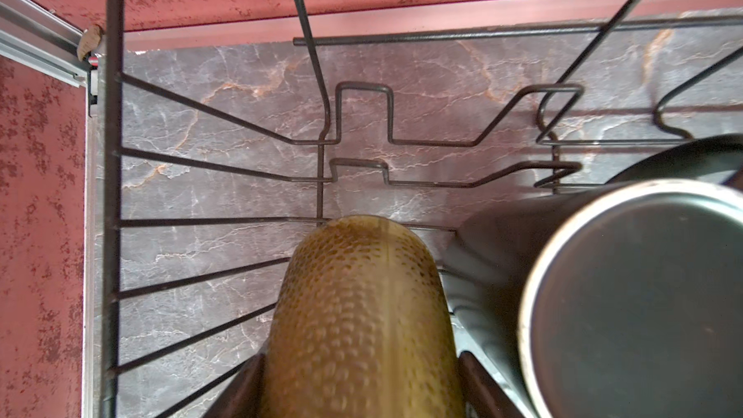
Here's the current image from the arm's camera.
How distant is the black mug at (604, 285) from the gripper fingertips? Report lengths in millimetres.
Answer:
76mm
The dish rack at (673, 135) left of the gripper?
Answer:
No
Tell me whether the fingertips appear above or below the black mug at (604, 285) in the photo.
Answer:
Below
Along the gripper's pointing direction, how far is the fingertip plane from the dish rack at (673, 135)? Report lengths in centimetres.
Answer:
12.4cm
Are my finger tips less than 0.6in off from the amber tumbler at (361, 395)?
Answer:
No
